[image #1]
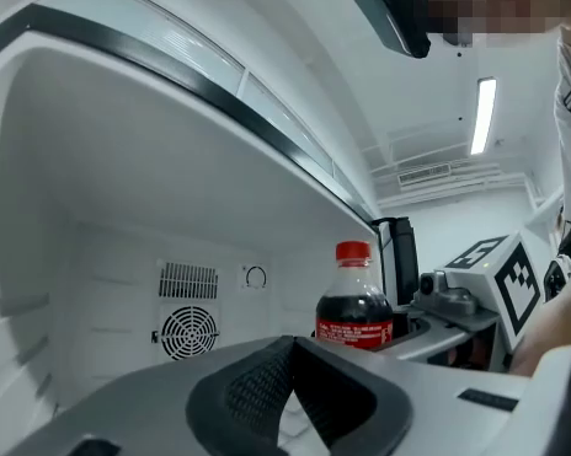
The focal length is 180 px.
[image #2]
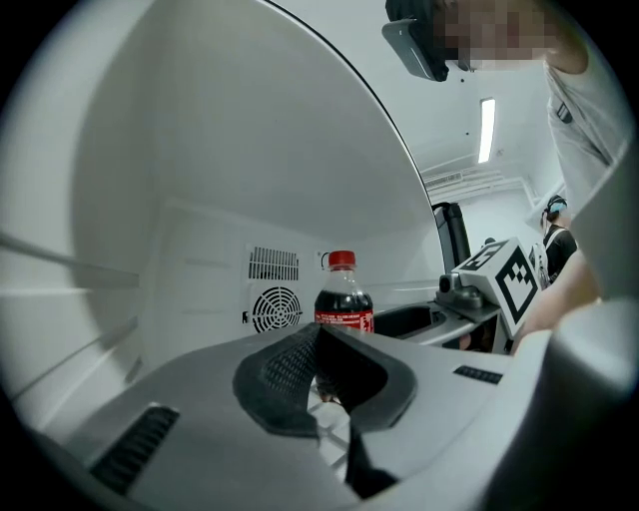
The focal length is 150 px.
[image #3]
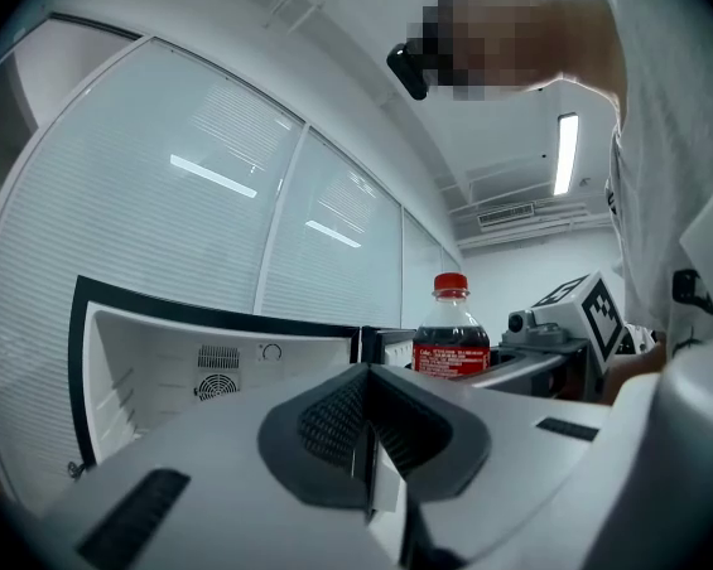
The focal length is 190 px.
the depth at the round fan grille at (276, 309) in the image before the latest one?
213 millimetres
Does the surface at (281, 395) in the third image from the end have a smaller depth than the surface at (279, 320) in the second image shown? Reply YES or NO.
YES
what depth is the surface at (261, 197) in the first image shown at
152 millimetres
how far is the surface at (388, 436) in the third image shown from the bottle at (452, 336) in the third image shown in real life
82 millimetres
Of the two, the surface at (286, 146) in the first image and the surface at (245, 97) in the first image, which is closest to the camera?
the surface at (286, 146) in the first image
